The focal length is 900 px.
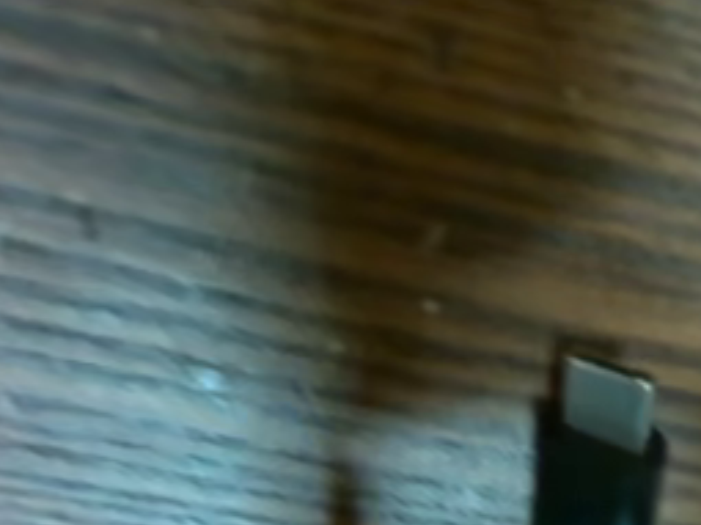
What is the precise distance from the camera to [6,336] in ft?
0.28

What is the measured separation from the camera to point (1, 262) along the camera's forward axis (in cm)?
8.2

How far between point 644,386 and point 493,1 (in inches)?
1.43

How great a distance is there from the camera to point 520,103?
0.07 m

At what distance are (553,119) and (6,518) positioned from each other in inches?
2.59

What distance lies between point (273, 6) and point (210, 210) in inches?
0.69

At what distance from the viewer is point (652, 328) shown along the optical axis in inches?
3.06

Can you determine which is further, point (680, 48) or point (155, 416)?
point (155, 416)

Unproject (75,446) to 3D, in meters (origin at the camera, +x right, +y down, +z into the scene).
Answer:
(-0.025, 0.017, 0.090)

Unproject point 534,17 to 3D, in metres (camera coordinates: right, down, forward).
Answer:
(0.014, -0.019, 0.068)

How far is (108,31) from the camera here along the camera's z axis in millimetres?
73

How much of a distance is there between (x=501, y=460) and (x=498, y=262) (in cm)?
2.2

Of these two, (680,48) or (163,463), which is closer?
(680,48)

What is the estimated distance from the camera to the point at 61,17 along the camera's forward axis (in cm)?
7.3

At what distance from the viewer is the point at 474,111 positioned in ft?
0.23

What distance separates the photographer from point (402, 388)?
0.274ft

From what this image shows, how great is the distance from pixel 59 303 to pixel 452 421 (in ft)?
0.12

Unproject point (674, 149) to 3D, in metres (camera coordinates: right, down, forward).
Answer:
(0.027, -0.009, 0.071)

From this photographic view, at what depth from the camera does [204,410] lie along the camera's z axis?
0.09 metres

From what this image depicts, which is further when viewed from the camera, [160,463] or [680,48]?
[160,463]
